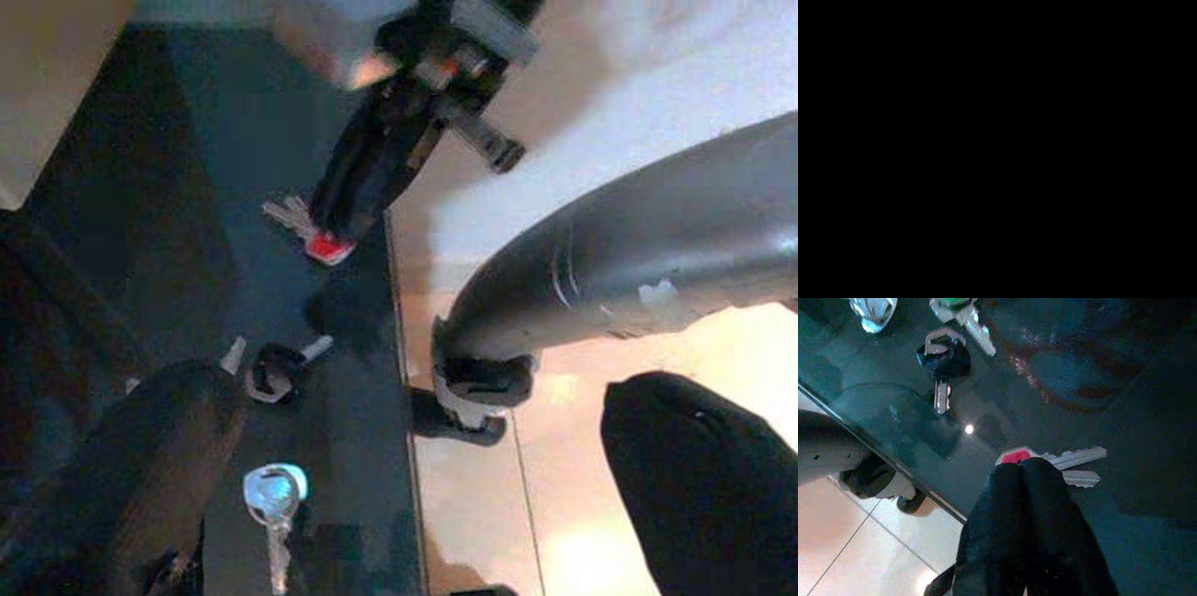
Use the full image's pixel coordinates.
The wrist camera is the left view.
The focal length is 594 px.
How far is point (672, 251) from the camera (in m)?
0.309
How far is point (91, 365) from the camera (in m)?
0.278
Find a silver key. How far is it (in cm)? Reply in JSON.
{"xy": [275, 511], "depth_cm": 26.0}
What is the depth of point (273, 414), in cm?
27.8
